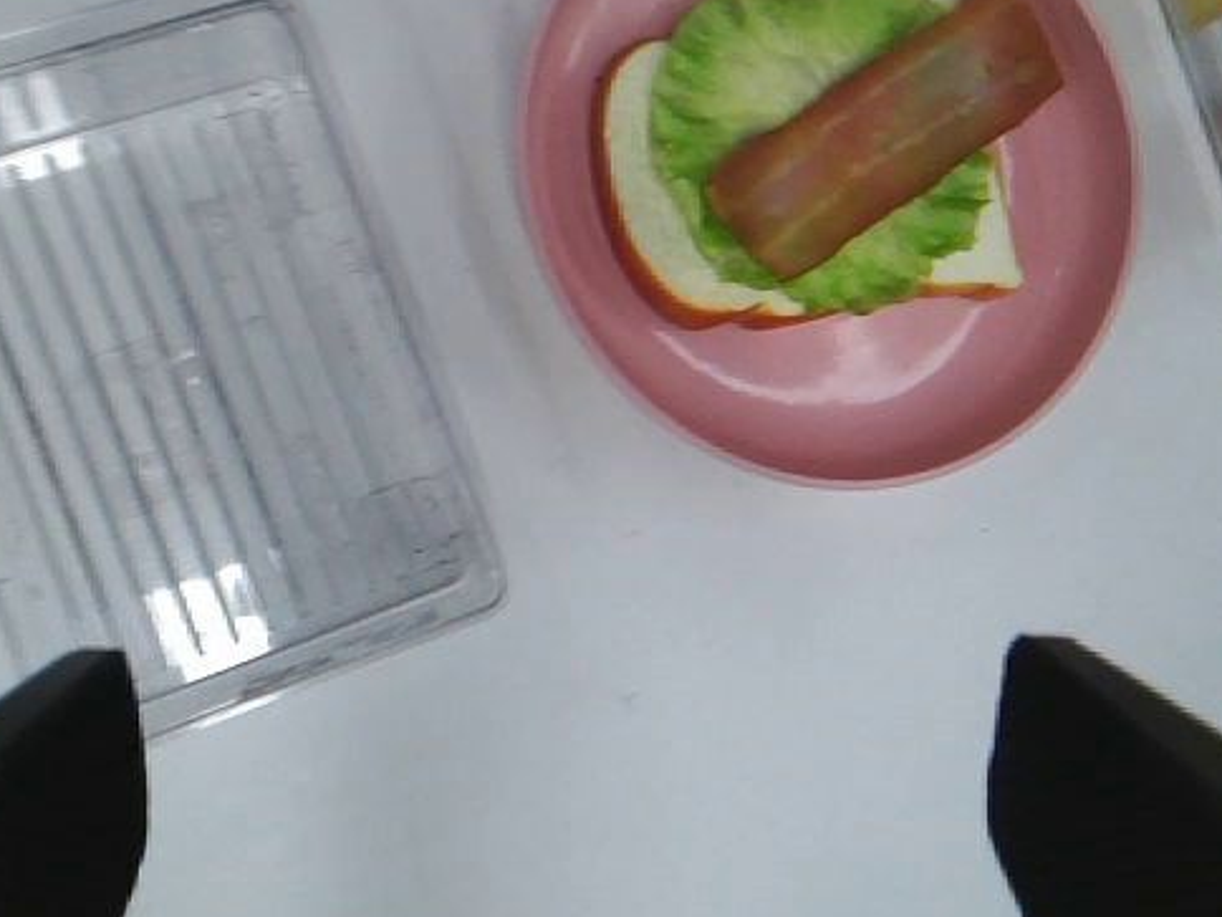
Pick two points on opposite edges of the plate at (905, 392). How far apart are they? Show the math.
Real size ≈ 20.5 cm
Edges: (521, 167), (1137, 167)
Size in pixels = 1137 − 521 = 616 px
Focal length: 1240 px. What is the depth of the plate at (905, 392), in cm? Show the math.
Distance from the camera = focal length × real size / size in pixels = 1240 × 20.5 / 616 = 41.3 cm
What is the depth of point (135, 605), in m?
0.385
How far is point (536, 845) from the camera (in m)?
0.400
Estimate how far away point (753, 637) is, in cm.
41.8
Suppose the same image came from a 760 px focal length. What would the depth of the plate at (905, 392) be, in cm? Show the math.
Distance from the camera = focal length × real size / size in pixels = 760 × 20.5 / 616 = 25.3 cm
